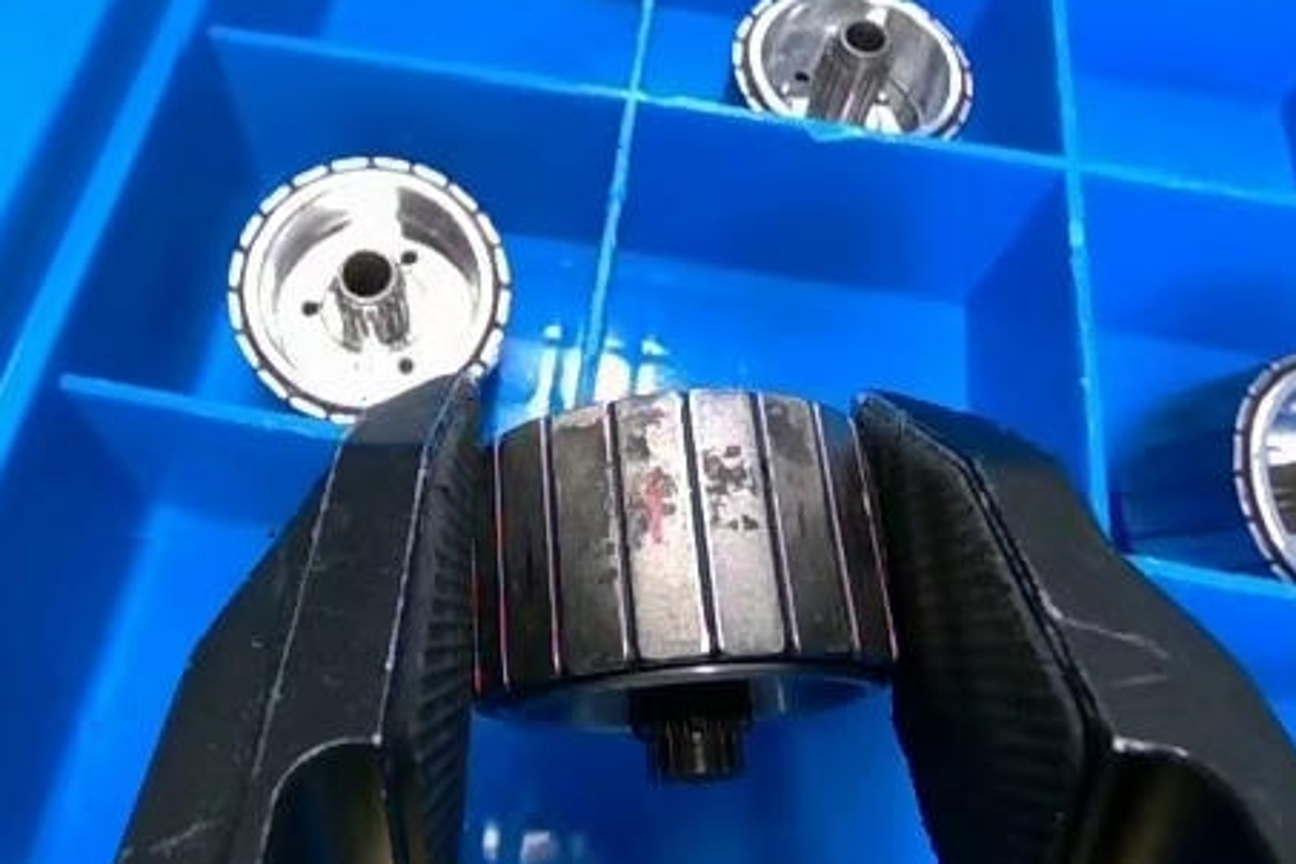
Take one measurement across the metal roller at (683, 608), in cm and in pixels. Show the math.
Physical span: about 3.0 cm
Opposite edges: (672, 394), (692, 780)
Span in the image = sqrt((692 - 672)^2 + (780 - 394)^2) = 387 px
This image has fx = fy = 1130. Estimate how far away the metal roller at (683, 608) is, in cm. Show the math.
Depth = focal length * physical span / span in the image = 1130 * 3.0 / 387 = 8.8 cm
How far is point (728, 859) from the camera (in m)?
0.120
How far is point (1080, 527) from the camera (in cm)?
7.2
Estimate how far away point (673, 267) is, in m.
0.163
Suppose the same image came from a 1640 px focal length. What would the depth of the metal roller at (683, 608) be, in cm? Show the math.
Depth = focal length * physical span / span in the image = 1640 * 3.0 / 387 = 12.7 cm
